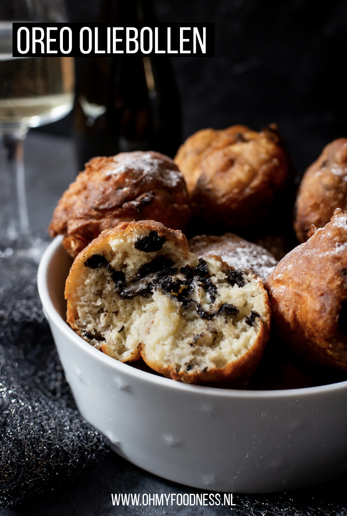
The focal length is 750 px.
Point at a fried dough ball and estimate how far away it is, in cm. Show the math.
Pixel: (167, 305)
Edge pixels: (72, 265), (264, 345)
Size in the image = √((264 − 72)² + (345 − 265)²) = 208 px
Physical size ≈ 8.5 cm
Distance from the camera = focal length × physical size / size in the image = 750 × 8.5 / 208 = 30.6 cm
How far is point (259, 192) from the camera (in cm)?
37.3
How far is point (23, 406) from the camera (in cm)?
33.6
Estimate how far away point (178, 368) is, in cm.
28.8
